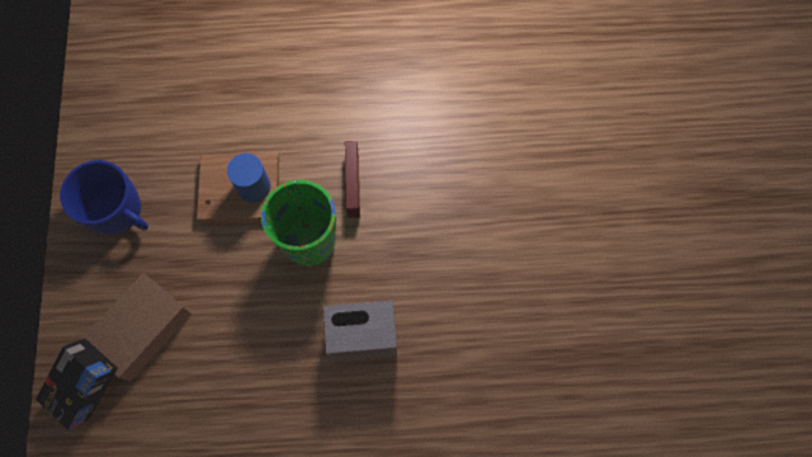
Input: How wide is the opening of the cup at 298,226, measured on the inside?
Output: 0.078m
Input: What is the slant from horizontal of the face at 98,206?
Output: 1°
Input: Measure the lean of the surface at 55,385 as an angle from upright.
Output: 57°
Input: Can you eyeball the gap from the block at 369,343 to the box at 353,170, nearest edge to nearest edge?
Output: 0.129m
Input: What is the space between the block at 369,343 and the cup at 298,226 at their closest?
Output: 0.064m
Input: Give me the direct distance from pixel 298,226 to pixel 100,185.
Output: 0.268m
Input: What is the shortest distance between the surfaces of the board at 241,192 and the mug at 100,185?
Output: 0.059m
